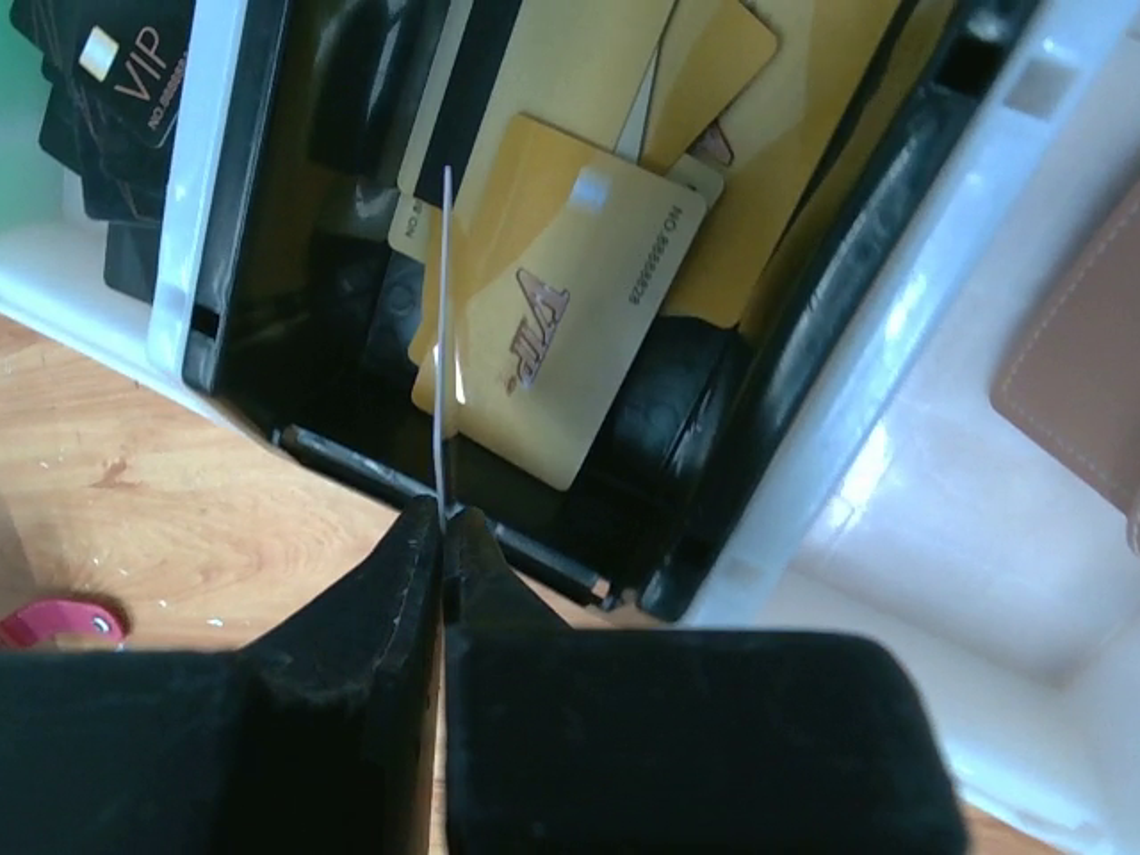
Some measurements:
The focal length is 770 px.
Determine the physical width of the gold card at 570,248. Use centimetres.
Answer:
6 cm.
